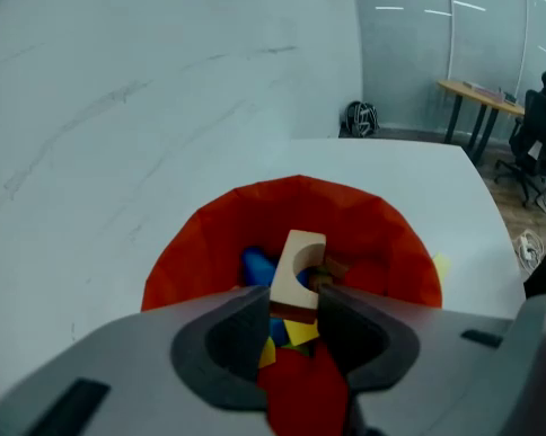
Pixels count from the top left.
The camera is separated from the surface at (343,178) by 38.0 centimetres.
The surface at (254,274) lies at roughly 17.4 centimetres from the camera.
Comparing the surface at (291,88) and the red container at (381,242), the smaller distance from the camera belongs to the red container at (381,242).
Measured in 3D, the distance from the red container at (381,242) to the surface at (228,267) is 14.1 centimetres.
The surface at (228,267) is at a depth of 17.1 centimetres.
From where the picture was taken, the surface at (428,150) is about 35.8 centimetres away.
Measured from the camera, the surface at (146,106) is 16.3 centimetres away.
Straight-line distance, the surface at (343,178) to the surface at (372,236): 31.2 centimetres.
